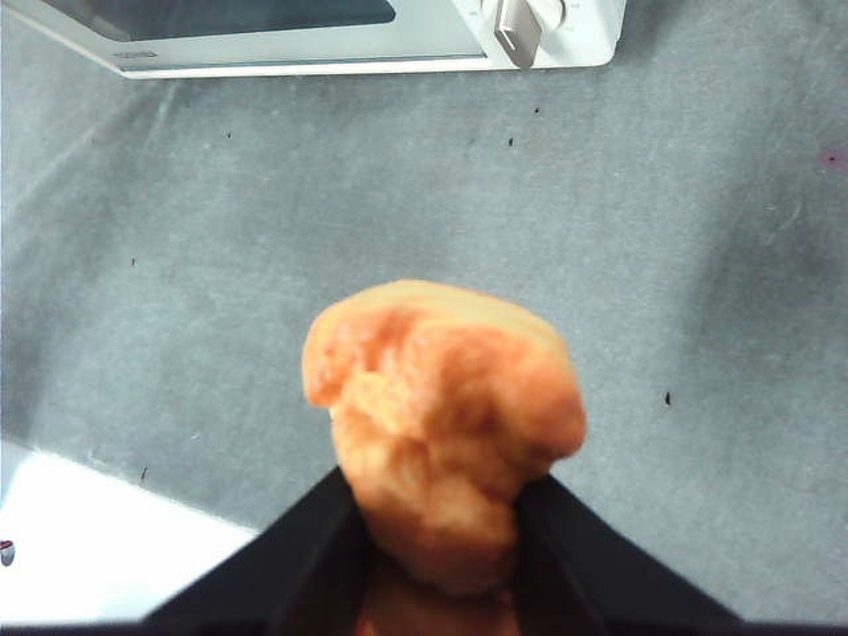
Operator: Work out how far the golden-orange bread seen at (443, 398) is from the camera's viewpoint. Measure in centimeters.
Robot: 8.6 cm
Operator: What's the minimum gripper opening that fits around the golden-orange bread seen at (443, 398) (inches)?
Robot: 1.5 in
